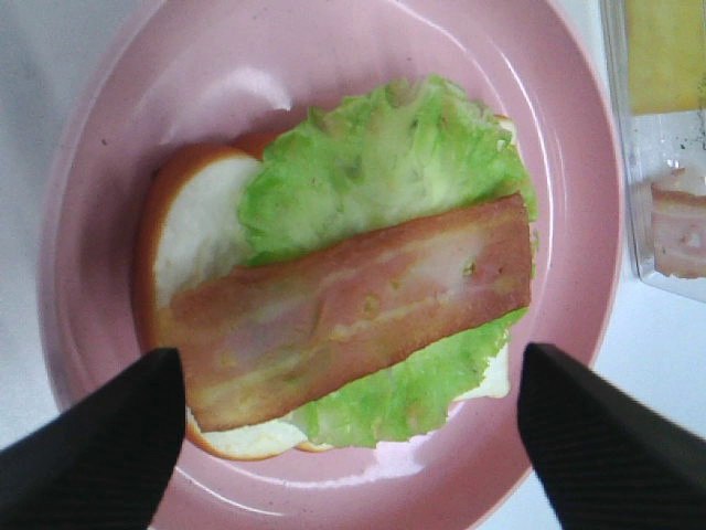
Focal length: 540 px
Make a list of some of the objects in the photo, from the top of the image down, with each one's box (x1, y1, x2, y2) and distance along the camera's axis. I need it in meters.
- pink plate: [40, 0, 622, 530]; 0.148 m
- clear plastic container: [601, 0, 706, 301]; 0.236 m
- yellow cheese slice: [627, 0, 706, 115]; 0.230 m
- green lettuce leaf: [238, 75, 537, 446]; 0.165 m
- bacon slice: [652, 186, 706, 278]; 0.258 m
- bacon slice: [157, 194, 532, 431]; 0.145 m

